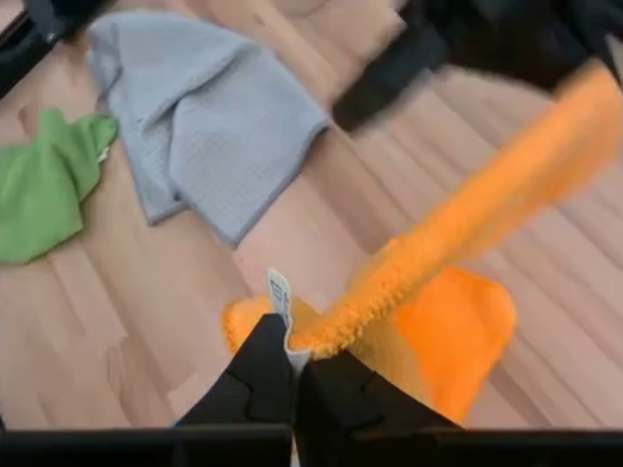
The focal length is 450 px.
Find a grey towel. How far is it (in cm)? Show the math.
Pixel: (215, 110)
Edge pixels: (168, 215), (221, 28)
Span in the image = √((221 - 168)² + (215 - 28)²) = 194 px
True span ≈ 22.2 cm
Depth = focal length · true span / span in the image = 450 · 22.2 / 194 = 51.5 cm
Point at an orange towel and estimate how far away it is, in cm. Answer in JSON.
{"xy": [448, 313], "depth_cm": 37.3}
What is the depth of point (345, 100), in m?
0.197
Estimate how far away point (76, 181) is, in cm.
53.6
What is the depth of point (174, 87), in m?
0.502
